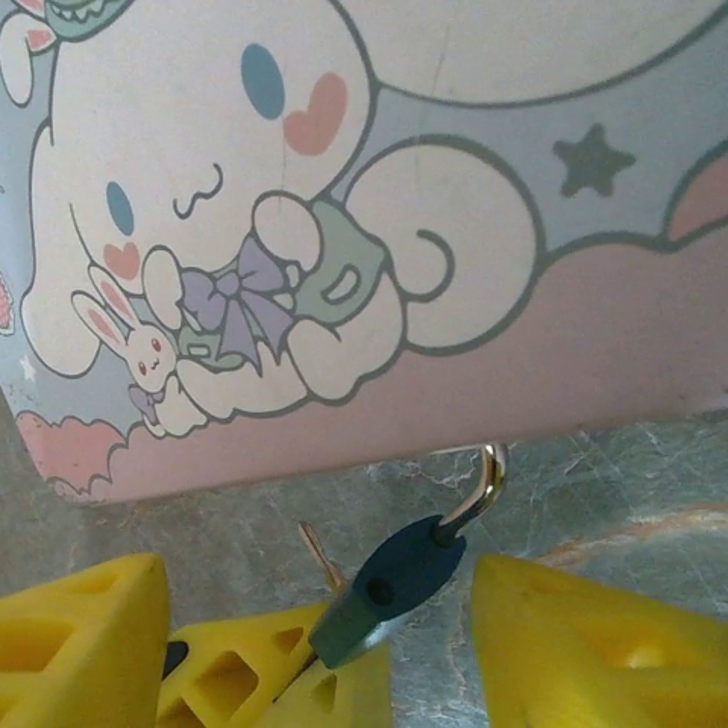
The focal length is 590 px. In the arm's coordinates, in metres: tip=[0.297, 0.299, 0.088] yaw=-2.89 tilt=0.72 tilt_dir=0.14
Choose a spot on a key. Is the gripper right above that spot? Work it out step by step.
Key: pixel (414, 561)
Spot straight below the gripper: (351, 556)
Offset right in the image ≈ 0.010 m
Offset up in the image ≈ 0.002 m
Image right, in the arm's axes = (cos(yaw), sin(yaw)) = (cos(-2.89), sin(-2.89)) = (-0.969, -0.249)
Image up, in the arm's axes = (-sin(yaw), cos(yaw)) = (0.249, -0.969)
Move = offset right · image right + offset up · image up = 0.010 · (-0.969, -0.249) + 0.002 · (0.249, -0.969) = (-0.009, -0.004) m
Goal = tip + move = (0.297, 0.299) + (-0.009, -0.004) = (0.288, 0.295) m
Distance to move = √((-0.009)² + (-0.004)²) = 0.010 m
Lined up (within 0.02 m)? 0.010 < 0.02, so yes
